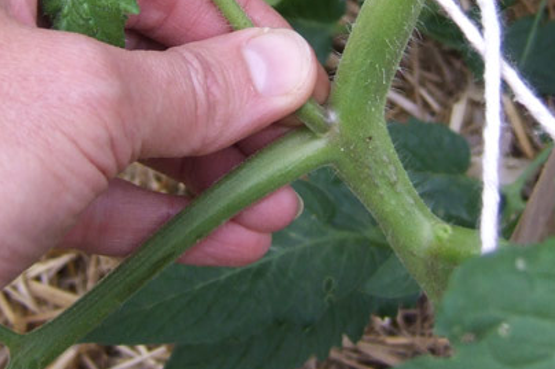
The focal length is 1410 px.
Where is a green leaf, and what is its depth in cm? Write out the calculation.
Position in the image: (257, 307)
Edges: (96, 342), (386, 248)
Size in pixels = sqrt((386 - 96)^2 + (342 - 248)^2) = 305 px
True size ≈ 7.7 cm
Depth = focal length * true size / size in pixels = 1410 * 7.7 / 305 = 35.6 cm
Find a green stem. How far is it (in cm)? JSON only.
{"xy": [140, 275], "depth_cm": 29.6}
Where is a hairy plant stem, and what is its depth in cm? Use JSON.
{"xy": [404, 3], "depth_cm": 28.8}
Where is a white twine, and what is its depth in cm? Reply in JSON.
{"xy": [492, 65], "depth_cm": 27.4}
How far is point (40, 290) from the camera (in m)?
0.46
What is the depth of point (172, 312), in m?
0.35
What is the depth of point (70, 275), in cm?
47.3
